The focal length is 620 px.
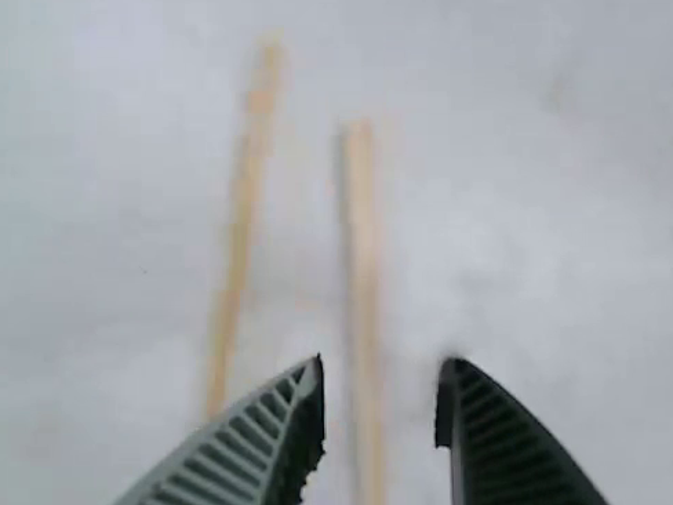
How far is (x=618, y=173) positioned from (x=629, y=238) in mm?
15

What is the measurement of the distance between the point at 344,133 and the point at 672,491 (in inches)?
4.69

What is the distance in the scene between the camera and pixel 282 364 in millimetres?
156

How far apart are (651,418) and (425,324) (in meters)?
0.06

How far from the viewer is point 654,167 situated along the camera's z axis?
134mm

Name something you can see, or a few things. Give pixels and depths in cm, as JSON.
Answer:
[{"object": "loose wooden chopstick", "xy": [359, 242], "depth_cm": 14.6}]

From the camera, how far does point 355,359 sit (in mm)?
154

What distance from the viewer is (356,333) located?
0.498ft

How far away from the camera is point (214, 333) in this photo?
0.513 feet

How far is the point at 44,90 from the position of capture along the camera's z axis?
14.8 centimetres

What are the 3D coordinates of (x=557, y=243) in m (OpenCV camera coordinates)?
(0.051, -0.002, 0.141)

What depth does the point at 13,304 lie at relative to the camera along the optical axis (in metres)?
0.16

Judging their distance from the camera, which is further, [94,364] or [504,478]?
[94,364]

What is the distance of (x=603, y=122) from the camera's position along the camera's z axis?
134mm

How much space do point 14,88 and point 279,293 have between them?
0.08 m

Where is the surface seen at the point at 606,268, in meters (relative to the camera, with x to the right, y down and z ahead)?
(0.062, 0.004, 0.140)

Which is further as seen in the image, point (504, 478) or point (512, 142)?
point (512, 142)
